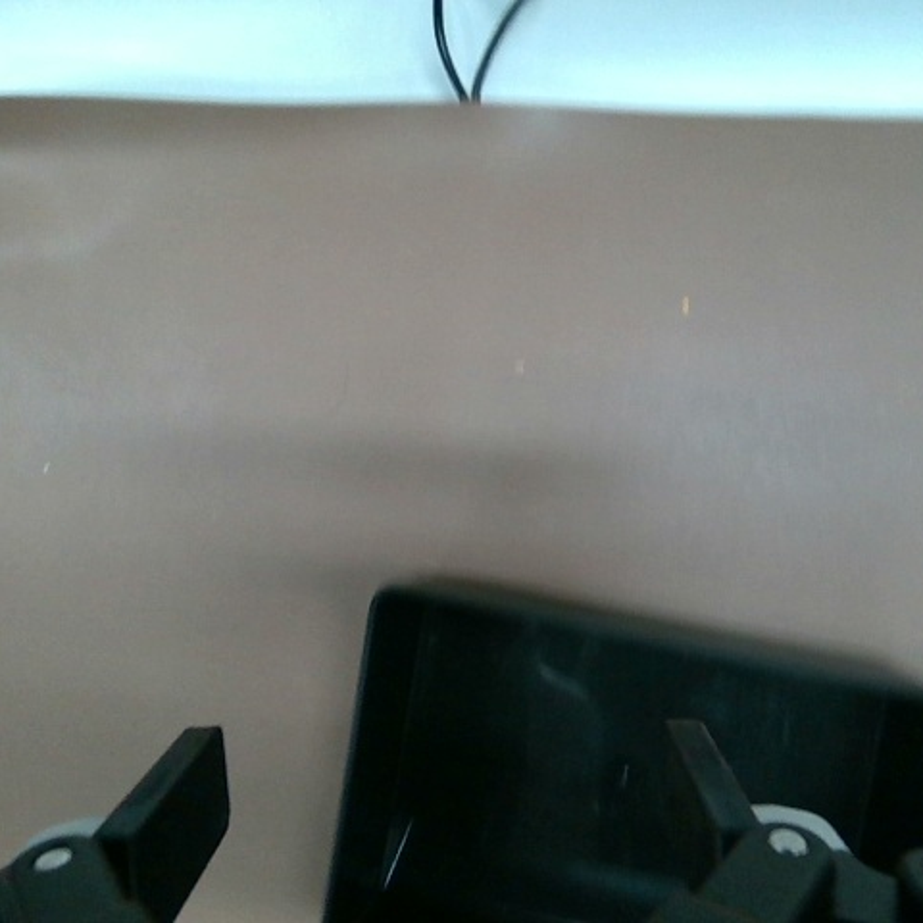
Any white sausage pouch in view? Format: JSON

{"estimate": false}

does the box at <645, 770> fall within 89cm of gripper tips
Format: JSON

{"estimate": true}

